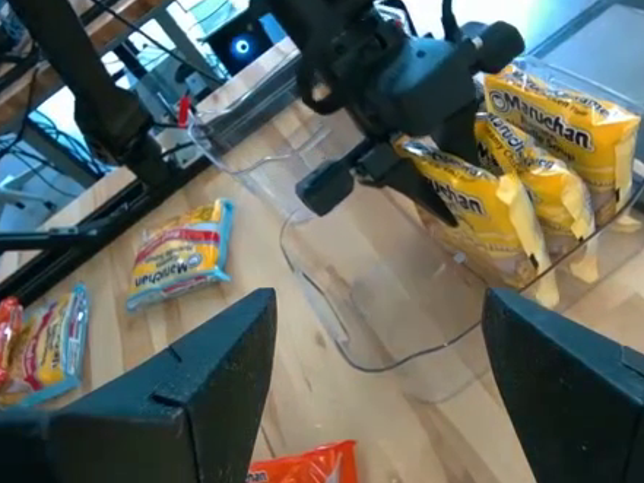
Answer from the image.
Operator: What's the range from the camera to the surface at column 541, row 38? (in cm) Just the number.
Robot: 179.3
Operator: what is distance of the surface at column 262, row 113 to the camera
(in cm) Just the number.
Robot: 73.7
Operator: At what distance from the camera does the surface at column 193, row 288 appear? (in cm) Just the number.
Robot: 57.2
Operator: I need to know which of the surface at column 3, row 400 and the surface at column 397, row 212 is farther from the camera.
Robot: surface at column 3, row 400
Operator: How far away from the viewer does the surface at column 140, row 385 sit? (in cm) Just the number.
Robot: 6.5
